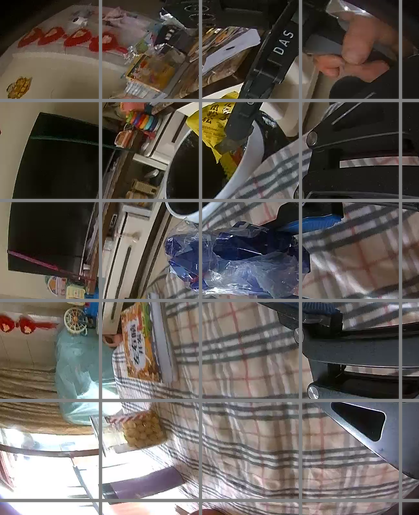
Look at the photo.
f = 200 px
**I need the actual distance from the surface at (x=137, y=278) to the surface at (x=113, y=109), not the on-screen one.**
138.2 centimetres

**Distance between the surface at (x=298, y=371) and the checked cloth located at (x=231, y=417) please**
11.5 centimetres

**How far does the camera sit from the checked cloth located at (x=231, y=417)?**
19.7 centimetres

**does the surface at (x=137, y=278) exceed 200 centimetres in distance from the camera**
no

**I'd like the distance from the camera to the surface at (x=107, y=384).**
125.2 centimetres

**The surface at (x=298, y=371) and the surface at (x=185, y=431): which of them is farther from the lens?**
the surface at (x=185, y=431)

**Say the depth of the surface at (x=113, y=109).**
97.9 centimetres

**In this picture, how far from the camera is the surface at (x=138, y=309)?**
37.0 centimetres

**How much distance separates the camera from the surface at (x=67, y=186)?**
101.4 centimetres

